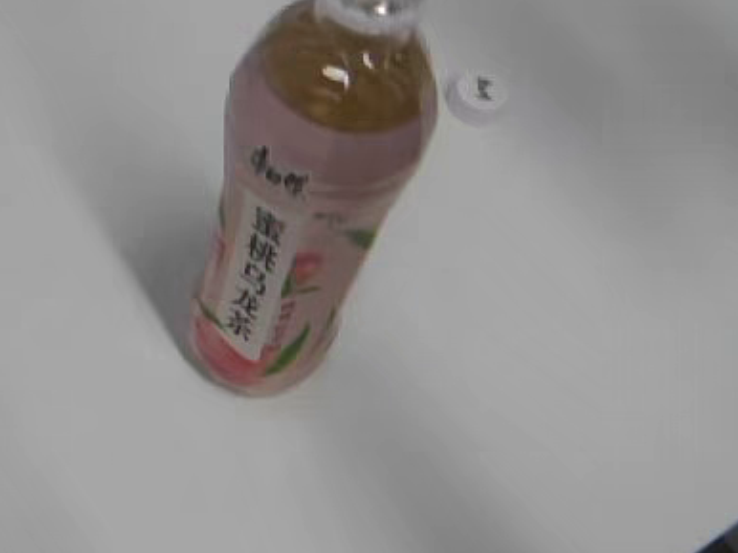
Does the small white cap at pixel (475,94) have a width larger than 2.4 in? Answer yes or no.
no
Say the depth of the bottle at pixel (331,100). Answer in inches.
10.2 in
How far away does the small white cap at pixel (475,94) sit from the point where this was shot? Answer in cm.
48.9 cm
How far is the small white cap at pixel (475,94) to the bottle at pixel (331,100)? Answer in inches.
10.2 in
